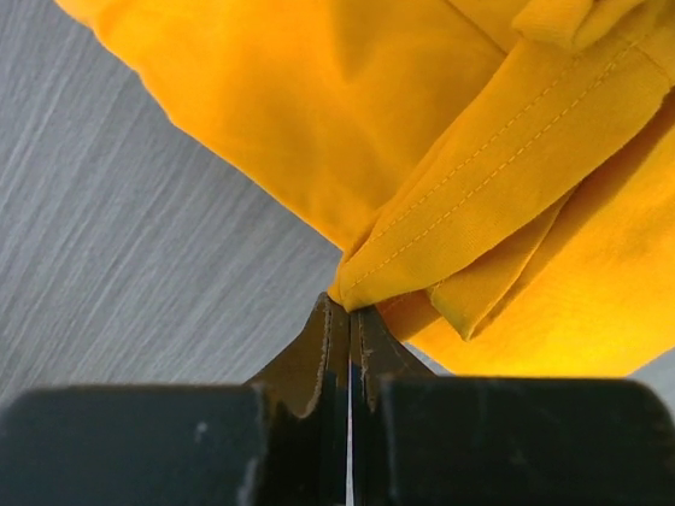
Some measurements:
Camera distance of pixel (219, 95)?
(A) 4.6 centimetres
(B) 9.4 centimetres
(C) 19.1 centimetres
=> C
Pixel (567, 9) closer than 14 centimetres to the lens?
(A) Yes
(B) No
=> A
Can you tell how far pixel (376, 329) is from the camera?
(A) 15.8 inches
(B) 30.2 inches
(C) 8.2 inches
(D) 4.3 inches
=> D
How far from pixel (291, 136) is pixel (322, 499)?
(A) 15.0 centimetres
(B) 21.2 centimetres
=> A
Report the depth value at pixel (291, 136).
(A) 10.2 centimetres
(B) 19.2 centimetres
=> B
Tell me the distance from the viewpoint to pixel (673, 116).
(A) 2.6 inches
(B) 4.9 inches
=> B
